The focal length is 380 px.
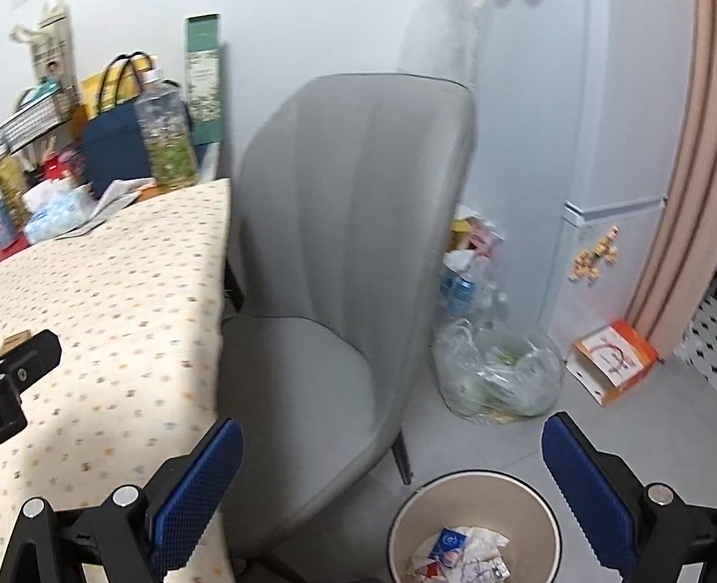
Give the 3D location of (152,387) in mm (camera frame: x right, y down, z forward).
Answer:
(-164, 73, 261)

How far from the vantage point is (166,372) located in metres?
0.273

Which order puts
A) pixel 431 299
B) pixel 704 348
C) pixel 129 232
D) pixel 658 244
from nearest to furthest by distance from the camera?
pixel 431 299
pixel 129 232
pixel 658 244
pixel 704 348

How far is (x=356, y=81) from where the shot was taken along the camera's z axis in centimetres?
57.0

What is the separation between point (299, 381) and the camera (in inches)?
24.93

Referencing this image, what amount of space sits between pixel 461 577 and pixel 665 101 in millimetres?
1181

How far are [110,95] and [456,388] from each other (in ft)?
3.716

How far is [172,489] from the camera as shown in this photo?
70mm

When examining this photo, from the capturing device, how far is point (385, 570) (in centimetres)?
69.7

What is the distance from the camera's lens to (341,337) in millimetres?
712

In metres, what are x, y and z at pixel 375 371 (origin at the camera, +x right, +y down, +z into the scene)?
(0.027, 0.126, 0.591)

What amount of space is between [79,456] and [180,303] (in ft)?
0.591

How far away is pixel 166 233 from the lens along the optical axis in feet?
1.555

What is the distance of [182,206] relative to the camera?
54.2cm

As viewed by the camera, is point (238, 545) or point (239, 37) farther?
point (239, 37)

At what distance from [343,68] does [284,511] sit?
1056mm

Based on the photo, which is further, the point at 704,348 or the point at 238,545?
the point at 704,348
